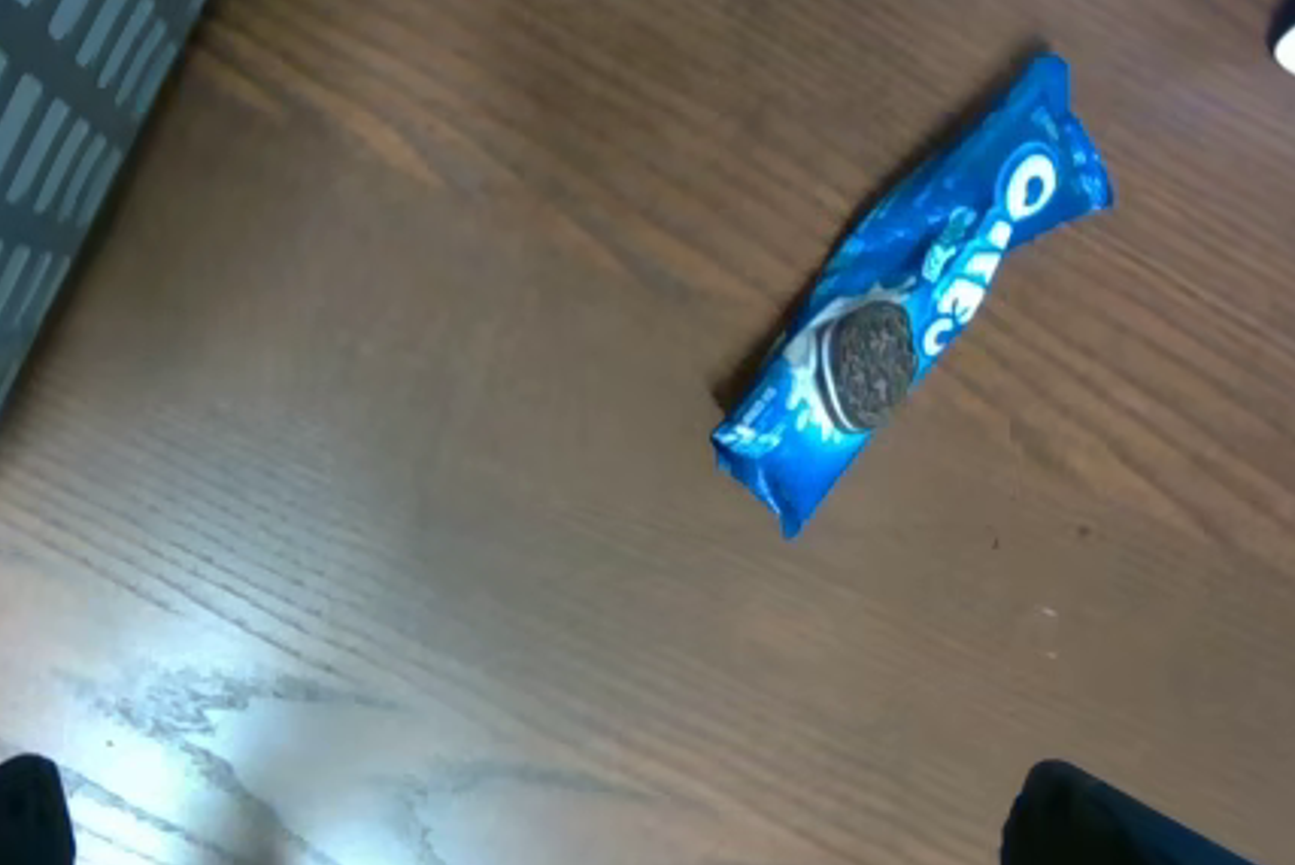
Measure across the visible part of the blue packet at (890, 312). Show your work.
Actual span ≈ 17.6 cm
Opposite edges: (736, 474), (1075, 118)
Span in the image = sqrt((1075 - 736)^2 + (474 - 118)^2) = 492 px
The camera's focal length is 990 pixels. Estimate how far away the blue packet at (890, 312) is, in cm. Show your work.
Depth = focal length * actual span / span in the image = 990 * 17.6 / 492 = 35.4 cm
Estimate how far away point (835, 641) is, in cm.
39.4
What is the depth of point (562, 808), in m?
0.387
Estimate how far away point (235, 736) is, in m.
0.369
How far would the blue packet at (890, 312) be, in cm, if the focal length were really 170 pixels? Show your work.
Depth = focal length * actual span / span in the image = 170 * 17.6 / 492 = 6.1 cm
